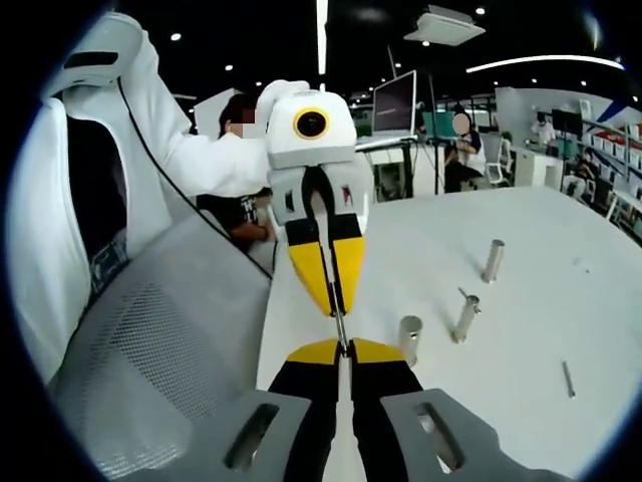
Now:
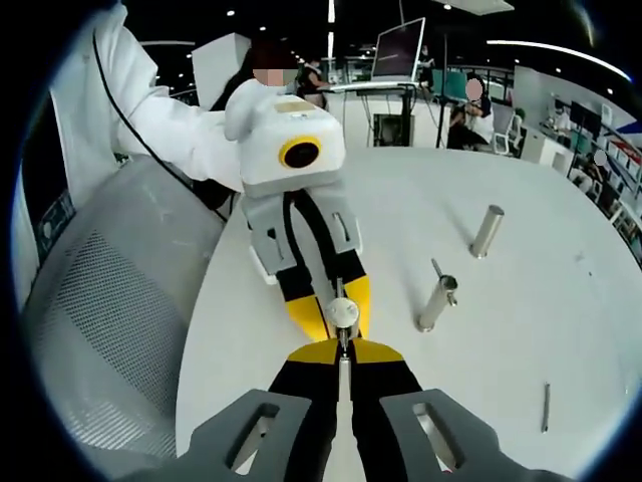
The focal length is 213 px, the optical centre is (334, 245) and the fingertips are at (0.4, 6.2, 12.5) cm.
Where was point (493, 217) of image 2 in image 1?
[496, 248]
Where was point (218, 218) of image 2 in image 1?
[266, 278]
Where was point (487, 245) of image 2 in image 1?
[495, 271]
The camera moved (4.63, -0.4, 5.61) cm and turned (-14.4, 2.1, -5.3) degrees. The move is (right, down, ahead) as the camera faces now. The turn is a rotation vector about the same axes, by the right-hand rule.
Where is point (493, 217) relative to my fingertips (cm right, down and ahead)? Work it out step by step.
In image 1: (496, 248)
Lens distortion: too large to triangulate
Depth by eye ≈ 17.4 cm
Right of the camera ≈ 16.4 cm
Down from the camera ≈ -2.9 cm
Offset = (right, down, depth) − fingertips = (16.4, -2.9, 17.4) − (0.4, 6.2, 12.5) = (16.0, -9.1, 4.9) cm
Between the fingers? no
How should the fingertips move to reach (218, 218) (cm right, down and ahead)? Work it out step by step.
In image 1: (266, 278)
Lens distortion: too large to triangulate
Depth by eye ≈ 29.1 cm
Right of the camera ≈ -17.9 cm
Down from the camera ≈ -4.1 cm
Offset = (right, down, depth) − fingertips = (-17.9, -4.1, 29.1) − (0.4, 6.2, 12.5) = (-18.3, -10.3, 16.6) cm
Between the fingers? no
